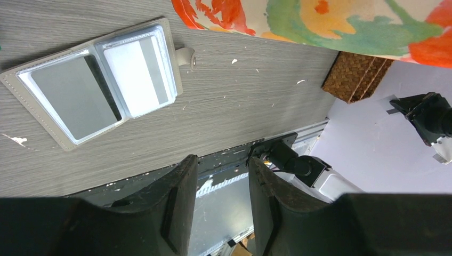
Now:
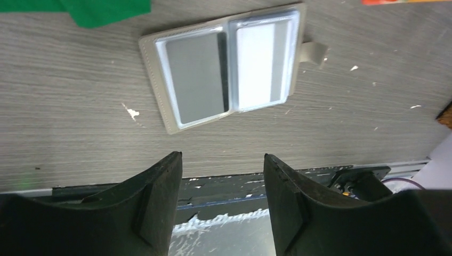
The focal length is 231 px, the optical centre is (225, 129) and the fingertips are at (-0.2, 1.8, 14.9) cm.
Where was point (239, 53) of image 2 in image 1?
[112, 70]
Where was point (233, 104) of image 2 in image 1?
[125, 112]
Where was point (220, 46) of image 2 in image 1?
[92, 66]
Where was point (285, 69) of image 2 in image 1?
[164, 75]
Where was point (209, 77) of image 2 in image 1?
[90, 94]
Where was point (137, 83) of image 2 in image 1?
[14, 113]
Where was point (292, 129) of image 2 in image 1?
[194, 121]
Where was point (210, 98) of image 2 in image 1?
[97, 112]
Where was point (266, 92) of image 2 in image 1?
[153, 96]
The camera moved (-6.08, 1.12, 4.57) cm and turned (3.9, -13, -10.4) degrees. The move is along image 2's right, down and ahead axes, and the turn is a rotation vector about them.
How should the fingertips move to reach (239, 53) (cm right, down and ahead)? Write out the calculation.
Match in image 1: (112, 70)
Lens distortion: small
Without the rotation = (112, 70) rotated by (-3.9, 13, 10.4) degrees = (182, 77)
Disparity in x = 182 - 239 = -57 px
Pixels from centre = 182 - 225 = -43 px
Depth = (focal length · move right - pixels from centre · move ahead) / disparity = (231 · (-6.08) - (-43) · 4.57) / (-57) = (-1404.48 - (-196.51)) / (-57) = -1207.97 / (-57) = 21.2 cm
Right of the camera = (x - centre x) · depth / focal length = (239 - 225) · 21.2 / 231 = 1.3 cm
Down from the camera = (y - centre y) · depth / focal length = (53 - 129) · 21.2 / 231 = -7.0 cm
From the fingertips = (right, down, depth) - fingertips = (1.3, -7.0, 21.2) - (-0.2, 1.8, 14.9) = (1.5, -8.8, 6.3) cm
Between the fingers? no
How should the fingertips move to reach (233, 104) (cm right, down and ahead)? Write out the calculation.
Match in image 1: (125, 112)
Lens distortion: small
Without the rotation = (125, 112) rotated by (-3.9, 13, 10.4) degrees = (186, 116)
Disparity in x = 186 - 233 = -47 px
Pixels from centre = 186 - 225 = -39 px
Depth = (focal length · move right - pixels from centre · move ahead) / disparity = (231 · (-6.08) - (-39) · 4.57) / (-47) = (-1404.48 - (-178.23)) / (-47) = -1226.25 / (-47) = 26.1 cm
Right of the camera = (x - centre x) · depth / focal length = (233 - 225) · 26.1 / 231 = 0.9 cm
Down from the camera = (y - centre y) · depth / focal length = (104 - 129) · 26.1 / 231 = -2.8 cm
From the fingertips = (right, down, depth) - fingertips = (0.9, -2.8, 26.1) - (-0.2, 1.8, 14.9) = (1.1, -4.6, 11.2) cm
Between the fingers? no
